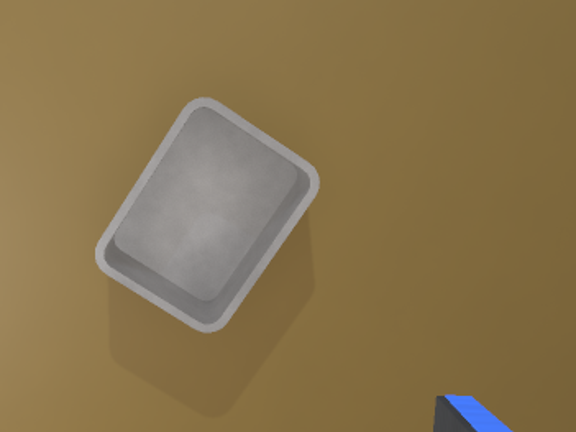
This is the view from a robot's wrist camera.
<question>need distance the bin @ (207, 216) to the spot at (263, 35)
Reply in plain English.</question>
<answer>roughly 13.5 centimeters</answer>
<question>need distance the spot at (160, 263) to the spot at (322, 137)
Reply in plain English.</question>
<answer>roughly 15.3 centimeters</answer>
<question>need distance the spot at (365, 324) to the spot at (315, 22)
Reply in plain English.</question>
<answer>roughly 23.0 centimeters</answer>
<question>need distance the spot at (310, 23) to the spot at (365, 357)
Reply in plain English.</question>
<answer>roughly 25.6 centimeters</answer>
<question>camera to the spot at (263, 35) distance pls
Reply in plain English.</question>
<answer>Roughly 40.4 centimeters.</answer>
<question>Need depth of the bin @ (207, 216) from the camera. Reply in plain English.</question>
<answer>I'd say 41.7 centimeters.</answer>
<question>I need to know: is the spot at (160, 263) over 20 centimeters from the camera?</question>
<answer>yes</answer>
